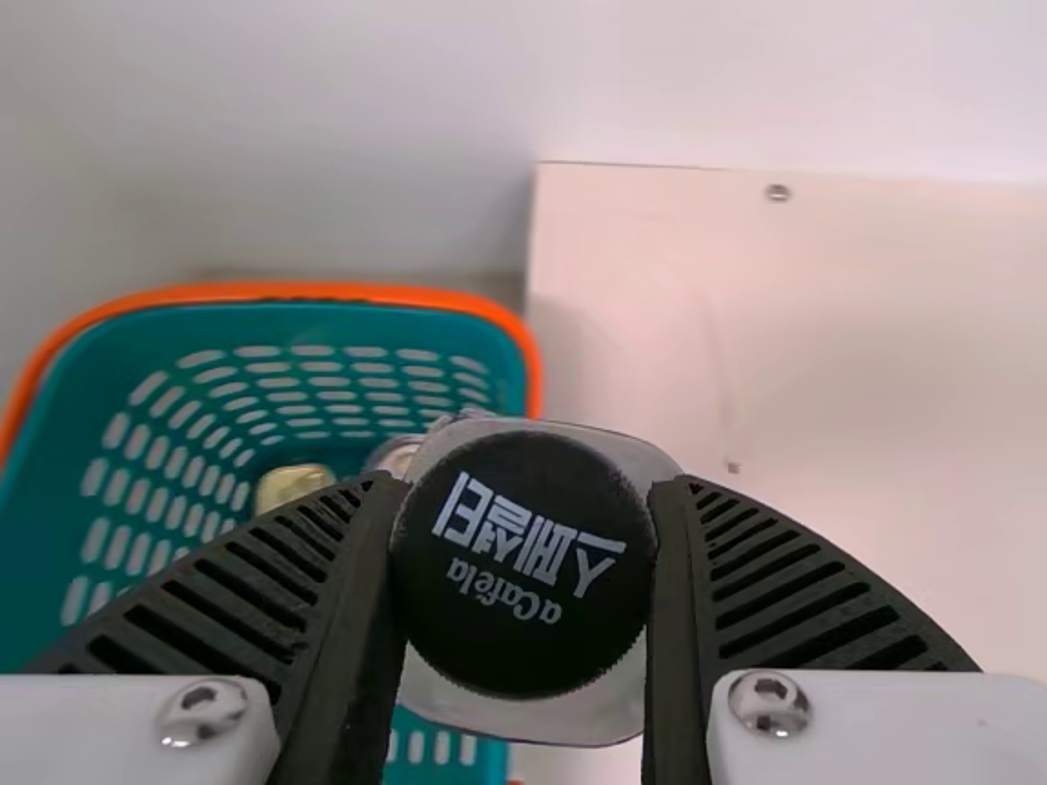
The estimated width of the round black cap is 1.5 inches.
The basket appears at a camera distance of 17.3 inches.
